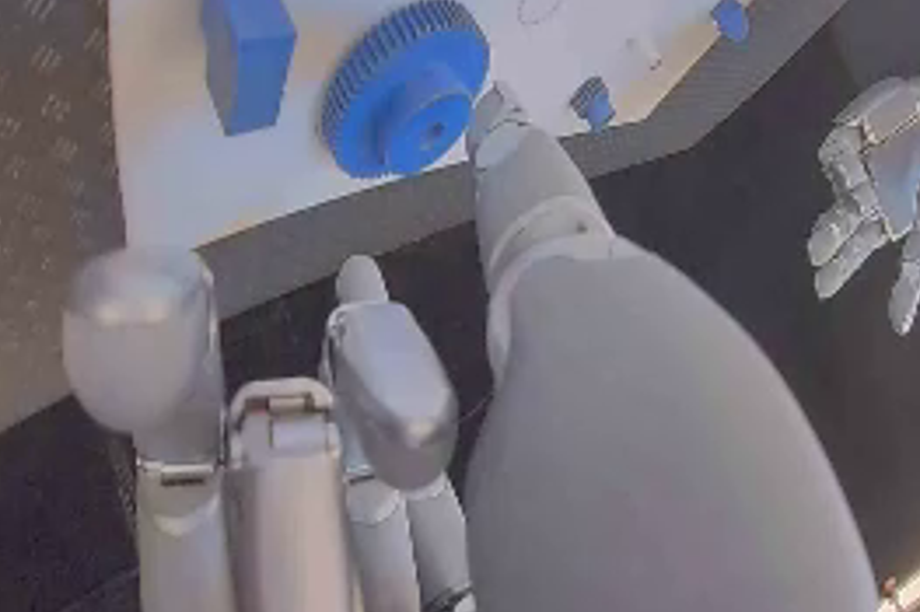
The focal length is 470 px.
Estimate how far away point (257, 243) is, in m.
0.178
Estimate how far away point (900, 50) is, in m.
0.546
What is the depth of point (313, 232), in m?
0.204
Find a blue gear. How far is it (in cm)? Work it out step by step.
Position in the image: (411, 85)
Edge pixels: (337, 162), (473, 26)
Apparent size = sqrt((473 - 337)^2 + (162 - 26)^2) = 192 px
Physical size ≈ 5.4 cm
Distance = focal length * physical size / apparent size = 470 * 5.4 / 192 = 13.2 cm
